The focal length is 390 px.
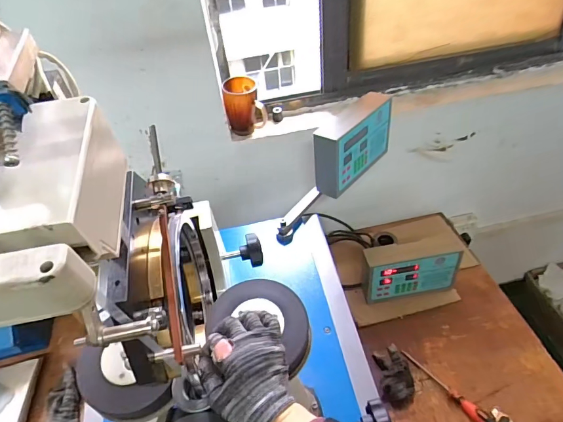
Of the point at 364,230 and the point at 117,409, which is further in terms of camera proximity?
the point at 364,230

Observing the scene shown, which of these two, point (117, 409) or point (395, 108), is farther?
point (395, 108)

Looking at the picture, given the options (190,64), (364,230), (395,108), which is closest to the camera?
(190,64)

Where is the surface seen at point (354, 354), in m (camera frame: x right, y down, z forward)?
(0.129, 0.253, 0.683)

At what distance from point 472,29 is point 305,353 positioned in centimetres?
85.2

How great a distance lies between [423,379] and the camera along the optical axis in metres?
0.85

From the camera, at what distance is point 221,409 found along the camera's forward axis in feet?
1.36

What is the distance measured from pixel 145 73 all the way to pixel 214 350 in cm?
58.3

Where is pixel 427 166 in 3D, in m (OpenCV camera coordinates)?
(0.404, -0.125, 1.080)

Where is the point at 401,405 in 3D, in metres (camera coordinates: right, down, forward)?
(0.249, 0.405, 0.807)

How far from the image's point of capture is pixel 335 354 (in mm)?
693

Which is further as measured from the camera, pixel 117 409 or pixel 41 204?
pixel 117 409

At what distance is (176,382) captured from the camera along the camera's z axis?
1.499 ft

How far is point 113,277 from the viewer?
1.211 ft

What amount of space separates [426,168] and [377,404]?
0.71 metres

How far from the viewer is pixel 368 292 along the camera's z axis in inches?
38.63

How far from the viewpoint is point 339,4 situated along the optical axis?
0.85 meters

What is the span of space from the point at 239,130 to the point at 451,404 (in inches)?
29.62

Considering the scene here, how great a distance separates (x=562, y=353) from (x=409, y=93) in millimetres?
1210

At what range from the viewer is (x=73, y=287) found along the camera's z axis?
17.6cm

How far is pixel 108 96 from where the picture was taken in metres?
0.80

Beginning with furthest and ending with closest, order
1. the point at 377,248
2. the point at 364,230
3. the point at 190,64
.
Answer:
the point at 364,230, the point at 377,248, the point at 190,64

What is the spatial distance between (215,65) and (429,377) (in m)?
0.82
